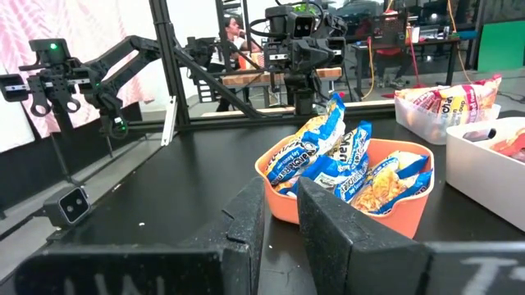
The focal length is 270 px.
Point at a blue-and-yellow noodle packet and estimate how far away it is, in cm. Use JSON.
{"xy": [314, 139], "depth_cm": 30.3}
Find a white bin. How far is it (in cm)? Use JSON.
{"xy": [486, 174], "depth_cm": 32.3}
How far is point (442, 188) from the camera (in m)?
0.388
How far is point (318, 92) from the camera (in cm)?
72.4
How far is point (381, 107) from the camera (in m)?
0.749
